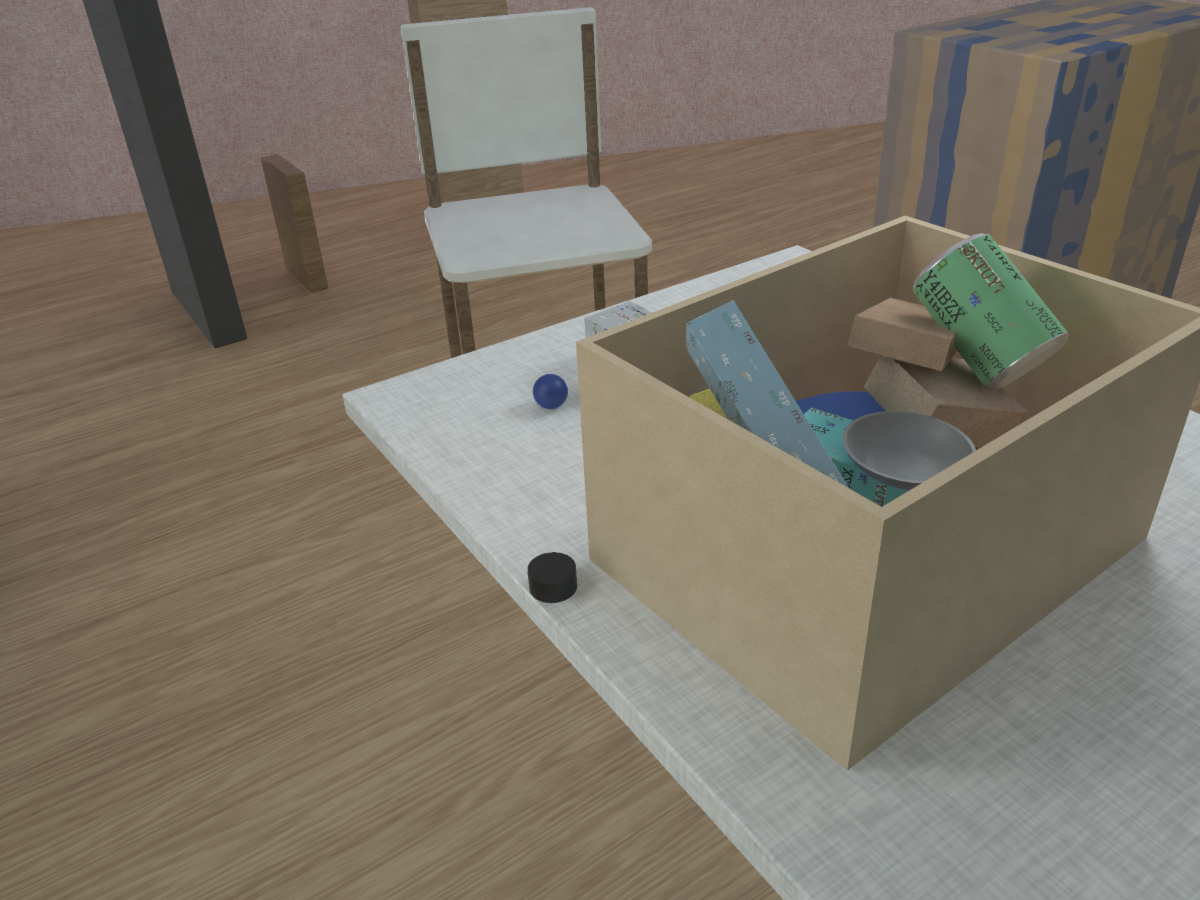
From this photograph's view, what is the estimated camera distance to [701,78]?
3994mm

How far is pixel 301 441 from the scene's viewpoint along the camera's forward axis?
7.576ft

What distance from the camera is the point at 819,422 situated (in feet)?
2.65

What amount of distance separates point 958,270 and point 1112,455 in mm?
183

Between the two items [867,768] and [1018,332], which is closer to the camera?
[867,768]

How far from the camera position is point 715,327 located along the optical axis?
2.378ft

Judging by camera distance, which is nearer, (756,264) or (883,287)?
(883,287)

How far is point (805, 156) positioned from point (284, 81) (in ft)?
6.62

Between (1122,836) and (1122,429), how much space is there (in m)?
0.29

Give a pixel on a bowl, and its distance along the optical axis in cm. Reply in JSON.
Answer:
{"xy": [904, 447], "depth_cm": 75.9}

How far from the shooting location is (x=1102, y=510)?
78.1 centimetres

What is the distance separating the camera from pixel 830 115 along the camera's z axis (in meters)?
4.22

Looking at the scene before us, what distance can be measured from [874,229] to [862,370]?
151 millimetres

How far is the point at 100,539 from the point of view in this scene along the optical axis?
6.645ft

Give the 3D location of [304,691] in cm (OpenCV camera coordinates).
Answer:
(-49.6, 40.5, 165.0)

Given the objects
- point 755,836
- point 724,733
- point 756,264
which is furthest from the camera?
point 756,264

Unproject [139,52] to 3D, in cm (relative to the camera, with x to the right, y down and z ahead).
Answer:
(-108.3, -93.5, 231.3)

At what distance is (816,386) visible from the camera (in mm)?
977
